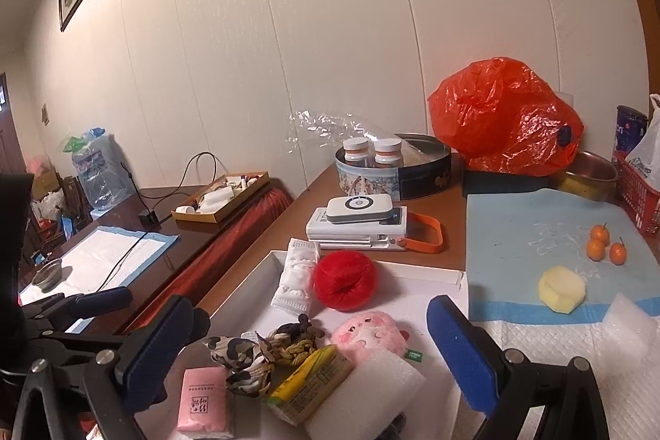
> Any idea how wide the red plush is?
approximately 0.069 m
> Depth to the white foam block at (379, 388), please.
approximately 0.163 m
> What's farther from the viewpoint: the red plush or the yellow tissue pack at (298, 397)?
the red plush
